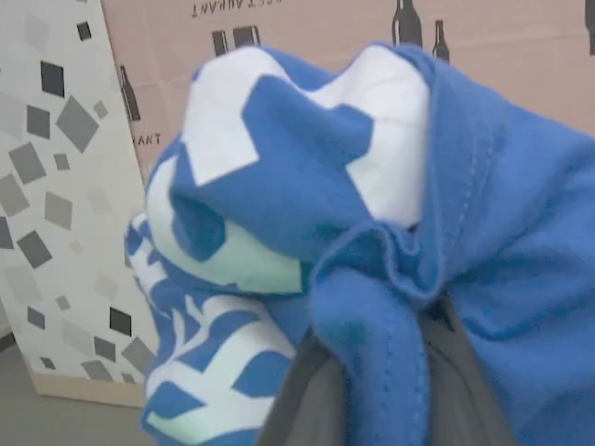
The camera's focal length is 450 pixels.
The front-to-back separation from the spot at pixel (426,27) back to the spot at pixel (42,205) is 38.8 centimetres.
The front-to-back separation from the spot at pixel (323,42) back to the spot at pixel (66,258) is 35.3 centimetres.
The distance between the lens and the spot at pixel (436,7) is 60.3 centimetres.
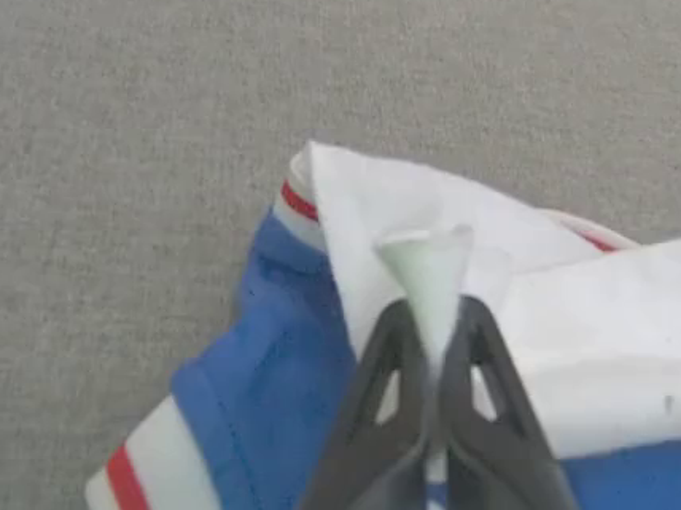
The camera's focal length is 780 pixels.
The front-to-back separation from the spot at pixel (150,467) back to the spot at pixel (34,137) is 4.9 centimetres.
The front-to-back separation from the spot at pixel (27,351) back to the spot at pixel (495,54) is 8.6 centimetres.
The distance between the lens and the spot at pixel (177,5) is 23.2 centimetres.
